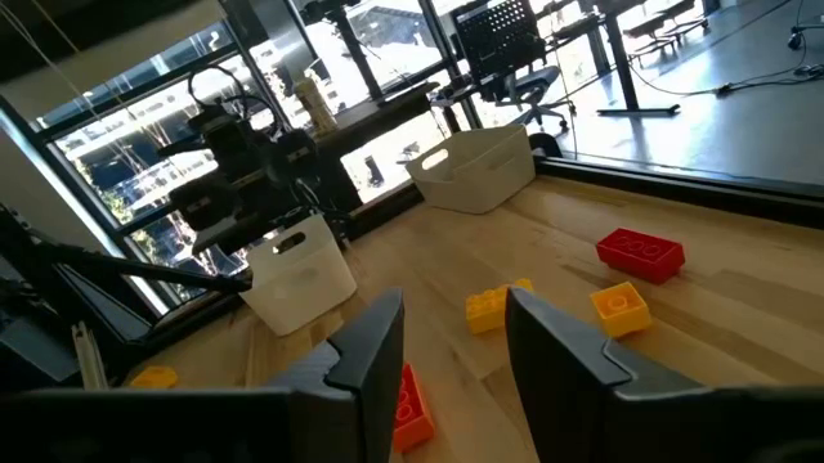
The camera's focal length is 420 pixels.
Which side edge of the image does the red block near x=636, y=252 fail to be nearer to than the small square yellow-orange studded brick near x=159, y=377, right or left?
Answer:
Left
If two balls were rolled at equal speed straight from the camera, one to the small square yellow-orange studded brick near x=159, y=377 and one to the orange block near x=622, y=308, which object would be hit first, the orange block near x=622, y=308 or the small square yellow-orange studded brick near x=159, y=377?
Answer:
The orange block
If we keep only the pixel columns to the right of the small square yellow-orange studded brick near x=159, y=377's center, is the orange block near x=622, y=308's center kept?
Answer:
Yes
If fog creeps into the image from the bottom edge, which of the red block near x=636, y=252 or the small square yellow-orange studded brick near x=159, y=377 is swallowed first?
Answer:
The small square yellow-orange studded brick
